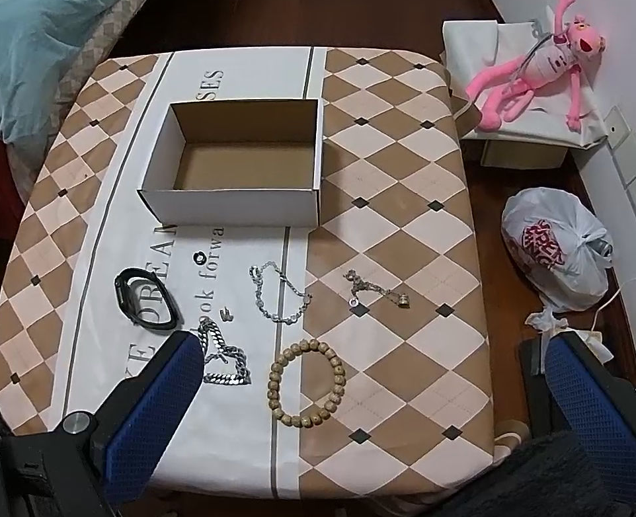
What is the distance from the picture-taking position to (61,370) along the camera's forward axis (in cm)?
36.8

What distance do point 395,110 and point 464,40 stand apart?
63.7 centimetres

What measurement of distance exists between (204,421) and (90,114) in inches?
18.08

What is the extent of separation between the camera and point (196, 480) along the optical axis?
0.331 metres

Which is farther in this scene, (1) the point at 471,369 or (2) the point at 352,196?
(2) the point at 352,196

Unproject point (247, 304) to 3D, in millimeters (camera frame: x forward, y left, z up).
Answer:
(397, 70, -46)

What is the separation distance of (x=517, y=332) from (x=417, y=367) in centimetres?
55.8

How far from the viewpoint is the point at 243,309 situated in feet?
1.297

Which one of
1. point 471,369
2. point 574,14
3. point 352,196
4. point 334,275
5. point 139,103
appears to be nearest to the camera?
point 471,369

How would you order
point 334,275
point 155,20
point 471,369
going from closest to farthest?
point 471,369 → point 334,275 → point 155,20

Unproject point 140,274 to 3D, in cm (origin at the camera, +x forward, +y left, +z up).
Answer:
(39.5, 18.4, -2.0)

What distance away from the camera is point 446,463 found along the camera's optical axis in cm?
32.6

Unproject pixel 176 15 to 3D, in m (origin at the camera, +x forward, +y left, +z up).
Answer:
(1.340, 0.595, 0.932)

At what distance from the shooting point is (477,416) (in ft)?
1.119

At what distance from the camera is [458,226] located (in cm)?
42.4

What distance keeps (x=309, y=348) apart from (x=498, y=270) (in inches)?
25.41

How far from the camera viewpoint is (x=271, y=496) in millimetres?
333

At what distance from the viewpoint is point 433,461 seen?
0.327 meters

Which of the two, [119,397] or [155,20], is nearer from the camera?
[119,397]

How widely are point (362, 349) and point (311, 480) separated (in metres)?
0.133

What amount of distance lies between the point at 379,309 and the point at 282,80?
34.1 cm

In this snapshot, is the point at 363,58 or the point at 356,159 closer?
the point at 356,159

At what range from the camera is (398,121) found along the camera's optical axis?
19.21 inches
